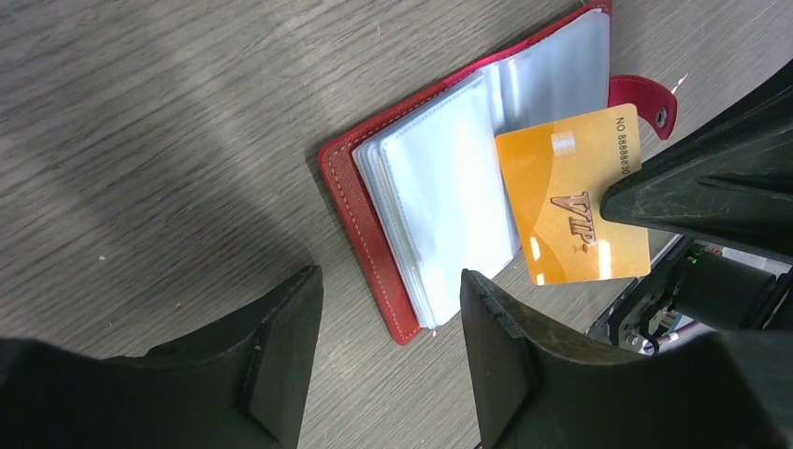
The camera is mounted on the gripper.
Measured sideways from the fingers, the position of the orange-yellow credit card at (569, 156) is 75 mm right.
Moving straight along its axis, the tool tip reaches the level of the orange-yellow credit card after 47 mm.
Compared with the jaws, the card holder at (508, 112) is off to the right.
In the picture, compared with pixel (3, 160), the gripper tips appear lower.
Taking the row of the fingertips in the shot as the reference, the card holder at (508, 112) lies above it.
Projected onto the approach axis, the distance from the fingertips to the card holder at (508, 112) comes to 62 mm.
